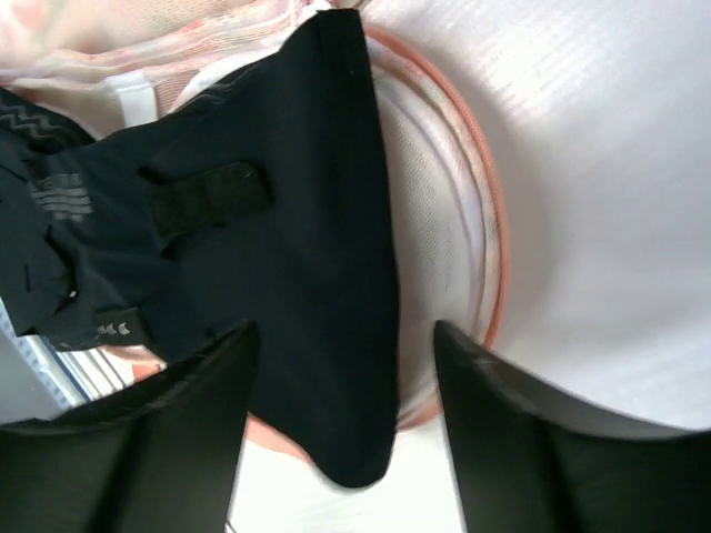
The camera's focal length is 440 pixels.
[request] what depth is the point at [396, 371] at
1. 16.2 centimetres 2. 23.7 centimetres
[reply] 1
[request] Please estimate how far the point at [396, 371] lies from the point at [322, 108].
1. 9.5 centimetres 2. 4.6 centimetres 3. 6.6 centimetres 4. 13.7 centimetres
[reply] 1
[request] Work out how far the point at [139, 134] is from the point at [606, 90].
1. 15.3 centimetres 2. 24.8 centimetres 3. 5.8 centimetres 4. 9.4 centimetres
[reply] 1
